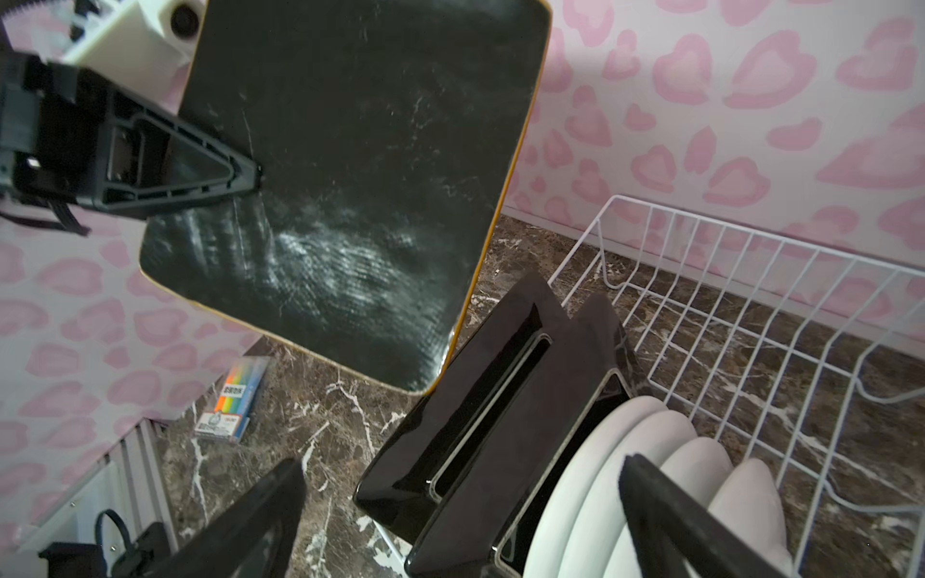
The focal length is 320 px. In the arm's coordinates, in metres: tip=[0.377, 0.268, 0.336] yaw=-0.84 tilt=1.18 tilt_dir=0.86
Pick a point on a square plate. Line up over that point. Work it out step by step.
Square plate: pixel (350, 174)
Going straight down, the gripper lands at: (524, 525)
Offset right in the image ≈ -0.058 m
Offset up in the image ≈ 0.146 m
Image right, in the arm's axes = (cos(yaw), sin(yaw)) = (cos(-0.84), sin(-0.84)) = (0.667, -0.745)
Image up, in the arm's axes = (-sin(yaw), cos(yaw)) = (0.745, 0.667)
Move = offset right × image right + offset up × image up = -0.058 × (0.667, -0.745) + 0.146 × (0.745, 0.667) = (0.070, 0.141) m
Target = tip + move = (0.377, 0.268) + (0.070, 0.141) = (0.447, 0.409) m
Distance to move = √(0.070² + 0.141²) = 0.157 m
Lined up before moving (within 0.02 m)? 0.157 ≥ 0.02, so no
